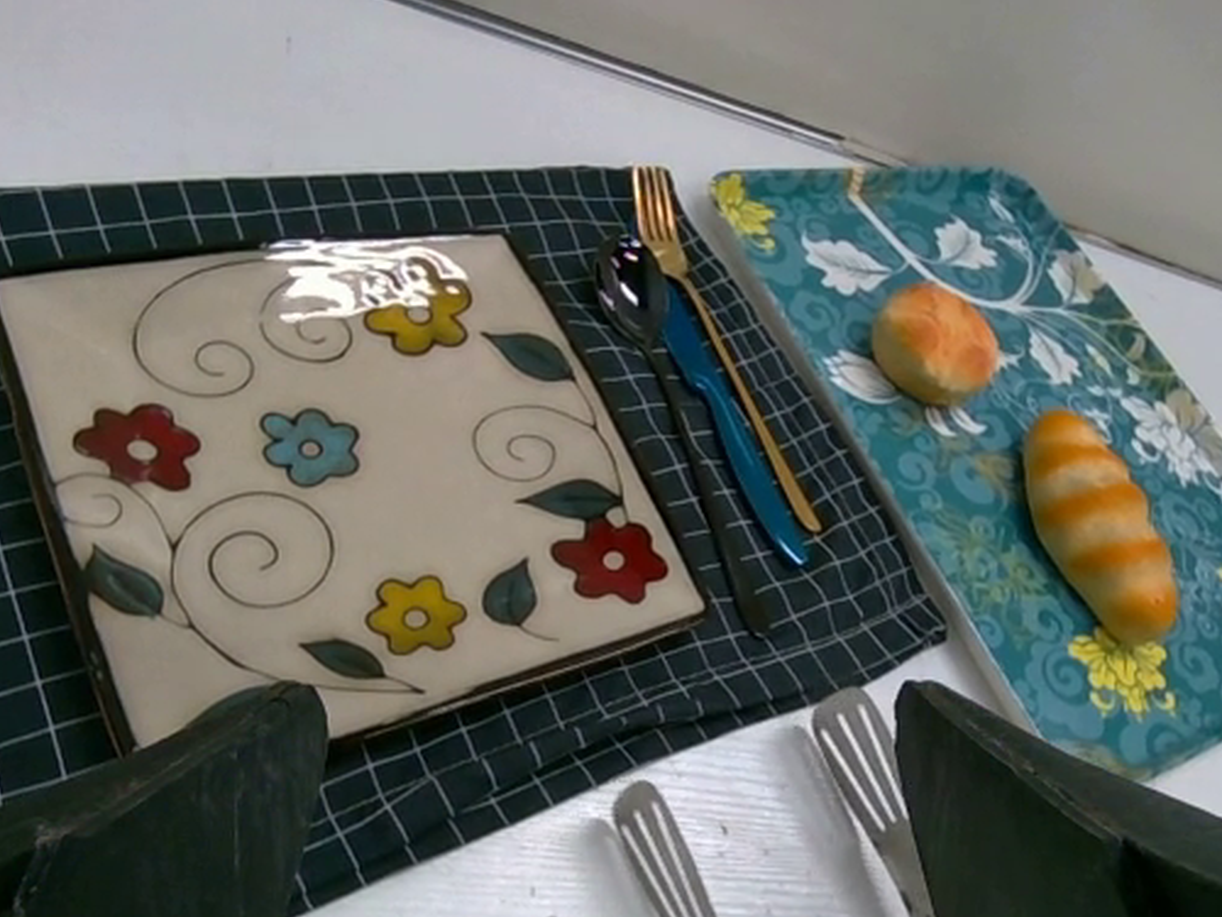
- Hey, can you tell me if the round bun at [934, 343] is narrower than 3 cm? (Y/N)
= N
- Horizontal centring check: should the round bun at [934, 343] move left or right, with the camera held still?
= left
